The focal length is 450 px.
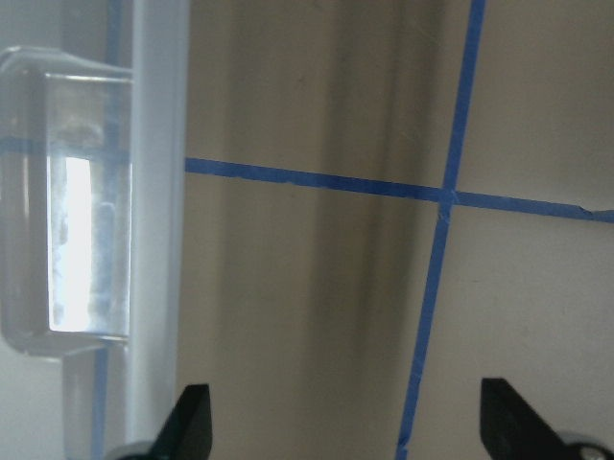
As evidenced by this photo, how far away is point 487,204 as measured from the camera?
0.32m

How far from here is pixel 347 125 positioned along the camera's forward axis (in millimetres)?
305

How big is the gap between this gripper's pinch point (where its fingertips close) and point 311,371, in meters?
0.18

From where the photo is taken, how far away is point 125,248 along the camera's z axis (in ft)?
1.01

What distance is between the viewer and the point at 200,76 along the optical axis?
294 mm

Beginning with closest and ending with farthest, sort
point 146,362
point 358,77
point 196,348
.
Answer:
point 146,362 < point 358,77 < point 196,348

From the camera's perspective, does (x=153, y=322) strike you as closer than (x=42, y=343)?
Yes

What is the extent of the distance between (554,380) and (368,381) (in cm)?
14.8

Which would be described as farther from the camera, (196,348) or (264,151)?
(196,348)

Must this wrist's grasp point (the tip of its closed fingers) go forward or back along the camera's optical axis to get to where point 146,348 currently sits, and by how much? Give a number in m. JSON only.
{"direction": "forward", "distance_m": 0.118}

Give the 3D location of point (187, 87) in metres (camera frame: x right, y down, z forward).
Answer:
(-0.080, -0.094, 0.295)

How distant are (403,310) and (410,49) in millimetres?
184

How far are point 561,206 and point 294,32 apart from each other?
0.23 meters

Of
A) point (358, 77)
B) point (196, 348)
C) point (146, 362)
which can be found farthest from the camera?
point (196, 348)

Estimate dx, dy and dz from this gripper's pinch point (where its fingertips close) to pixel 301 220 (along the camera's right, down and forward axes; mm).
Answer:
(-17, -64, 155)

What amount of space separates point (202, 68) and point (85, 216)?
0.419 feet

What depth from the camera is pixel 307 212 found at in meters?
0.31

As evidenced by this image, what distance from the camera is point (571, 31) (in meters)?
0.30

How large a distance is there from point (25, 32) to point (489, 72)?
306 millimetres

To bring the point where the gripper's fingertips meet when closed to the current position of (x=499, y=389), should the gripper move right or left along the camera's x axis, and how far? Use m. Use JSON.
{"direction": "right", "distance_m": 0.045}

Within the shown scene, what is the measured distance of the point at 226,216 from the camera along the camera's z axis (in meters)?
0.31

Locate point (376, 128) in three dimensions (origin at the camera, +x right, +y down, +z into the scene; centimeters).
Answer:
(4.6, -7.0, 30.7)

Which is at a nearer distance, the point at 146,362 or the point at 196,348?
the point at 146,362

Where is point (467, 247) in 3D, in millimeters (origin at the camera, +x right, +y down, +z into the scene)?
(116, 13, 326)

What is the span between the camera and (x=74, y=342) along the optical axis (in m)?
0.32

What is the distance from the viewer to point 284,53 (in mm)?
295

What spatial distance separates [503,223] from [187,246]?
227 millimetres
